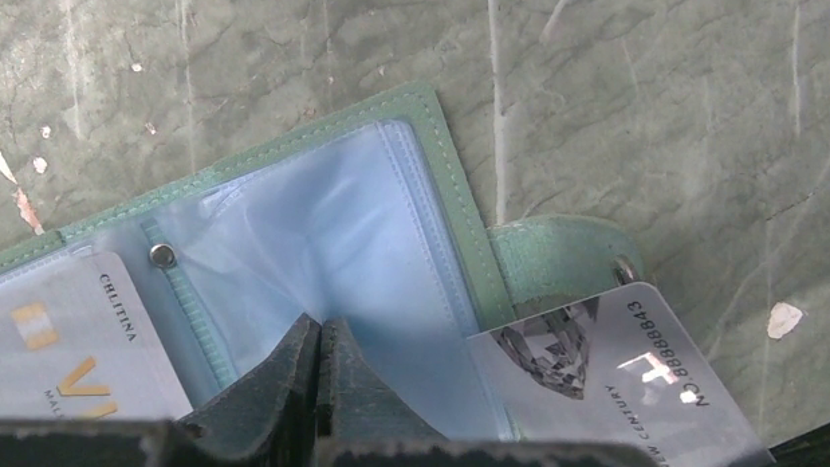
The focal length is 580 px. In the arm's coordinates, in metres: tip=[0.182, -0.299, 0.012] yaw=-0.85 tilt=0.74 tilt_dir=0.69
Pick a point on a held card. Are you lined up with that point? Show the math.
Held card: at (612, 364)
Where the gripper would land, going straight down: (323, 320)
Offset right in the picture: about 0.062 m
Offset up in the picture: about 0.000 m
Picture right, in the arm's axes = (cos(yaw), sin(yaw)) = (cos(-0.85), sin(-0.85)) = (0.660, -0.751)
Picture up, in the arm's axes = (-sin(yaw), cos(yaw)) = (0.751, 0.660)
Move = offset right * picture right + offset up * picture up = 0.062 * (0.660, -0.751) + 0.000 * (0.751, 0.660) = (0.041, -0.047) m
Goal = tip + move = (0.182, -0.299) + (0.041, -0.047) = (0.223, -0.346) m
Length of the move = sqrt(0.041^2 + (-0.047)^2) = 0.062 m
Lined up (within 0.02 m)? 0.062 >= 0.02, so no
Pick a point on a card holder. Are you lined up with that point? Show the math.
Card holder: at (317, 231)
Where the gripper would land, going straight down: (323, 320)
Offset right in the picture: about -0.002 m
Offset up in the picture: about 0.024 m
Picture right, in the arm's axes = (cos(yaw), sin(yaw)) = (cos(-0.85), sin(-0.85)) = (0.660, -0.751)
Picture up, in the arm's axes = (-sin(yaw), cos(yaw)) = (0.751, 0.660)
Move = offset right * picture right + offset up * picture up = -0.002 * (0.660, -0.751) + 0.024 * (0.751, 0.660) = (0.017, 0.017) m
Goal = tip + move = (0.182, -0.299) + (0.017, 0.017) = (0.199, -0.282) m
Length of the move = sqrt(0.017^2 + 0.017^2) = 0.024 m
Lined up (within 0.02 m)? 0.024 >= 0.02, so no
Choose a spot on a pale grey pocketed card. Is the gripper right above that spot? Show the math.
Pale grey pocketed card: at (48, 352)
Where the gripper would land, going straight down: (323, 320)
Offset right in the picture: about -0.074 m
Offset up in the picture: about -0.010 m
Picture right, in the arm's axes = (cos(yaw), sin(yaw)) = (cos(-0.85), sin(-0.85)) = (0.660, -0.751)
Picture up, in the arm's axes = (-sin(yaw), cos(yaw)) = (0.751, 0.660)
Move = offset right * picture right + offset up * picture up = -0.074 * (0.660, -0.751) + (-0.010) * (0.751, 0.660) = (-0.056, 0.049) m
Goal = tip + move = (0.182, -0.299) + (-0.056, 0.049) = (0.126, -0.250) m
Length of the move = sqrt((-0.056)^2 + 0.049^2) = 0.074 m
Lined up (within 0.02 m)? 0.074 >= 0.02, so no
